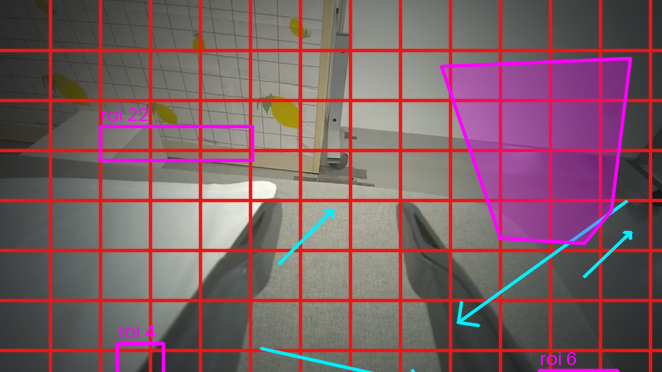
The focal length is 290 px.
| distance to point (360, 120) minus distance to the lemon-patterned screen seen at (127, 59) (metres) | 0.275 |
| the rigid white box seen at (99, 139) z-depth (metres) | 0.726 |
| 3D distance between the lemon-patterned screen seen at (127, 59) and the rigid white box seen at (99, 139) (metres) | 0.214 |
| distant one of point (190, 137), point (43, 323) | point (190, 137) |
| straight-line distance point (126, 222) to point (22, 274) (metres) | 0.079 |
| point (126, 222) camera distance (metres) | 0.264 |
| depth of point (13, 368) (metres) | 0.168 |
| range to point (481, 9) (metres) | 0.757 |
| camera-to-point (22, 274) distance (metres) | 0.213 |
